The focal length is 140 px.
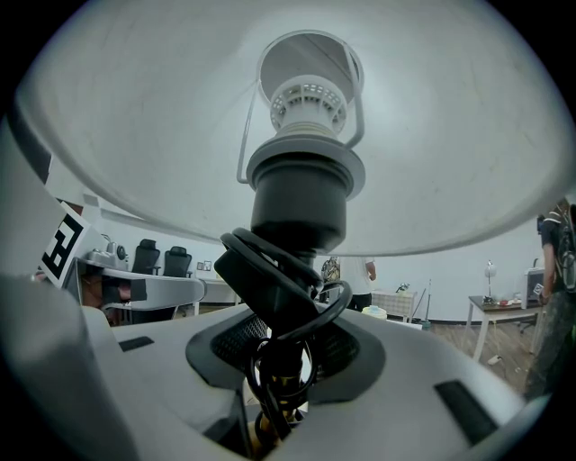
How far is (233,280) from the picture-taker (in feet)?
0.239

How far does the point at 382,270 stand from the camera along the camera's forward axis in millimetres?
2743

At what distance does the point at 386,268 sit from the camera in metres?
2.673

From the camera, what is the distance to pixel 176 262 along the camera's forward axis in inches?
74.52

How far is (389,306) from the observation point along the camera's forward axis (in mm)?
1423

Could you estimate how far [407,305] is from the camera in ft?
4.104

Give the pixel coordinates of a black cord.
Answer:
[281, 271]

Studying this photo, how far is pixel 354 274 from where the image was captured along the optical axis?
1.497 m
